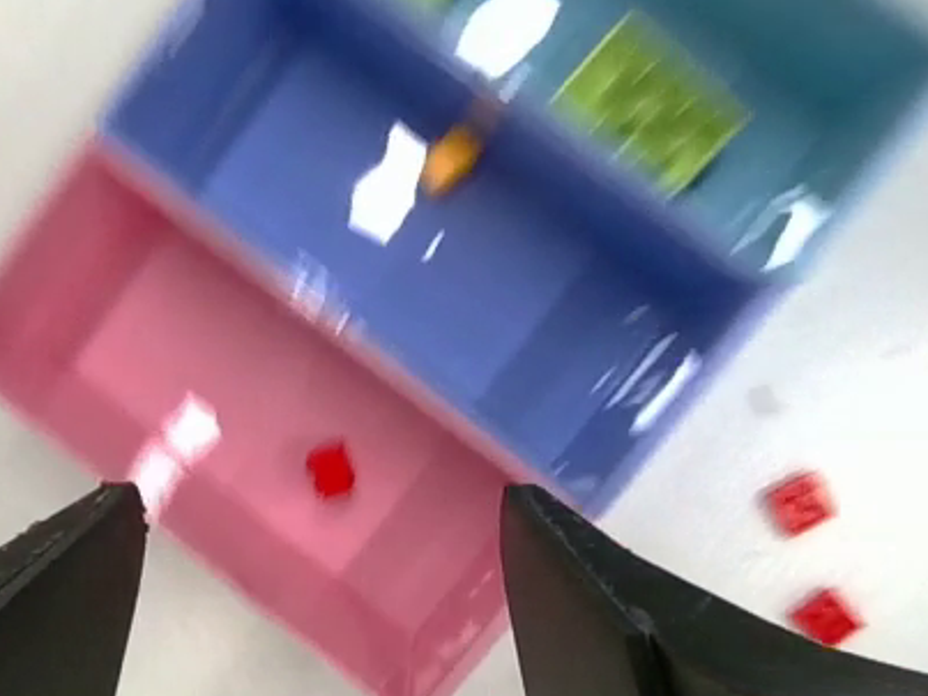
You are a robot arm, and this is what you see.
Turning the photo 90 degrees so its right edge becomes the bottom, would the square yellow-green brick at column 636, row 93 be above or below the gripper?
below
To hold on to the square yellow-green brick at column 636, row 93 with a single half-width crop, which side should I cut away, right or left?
left
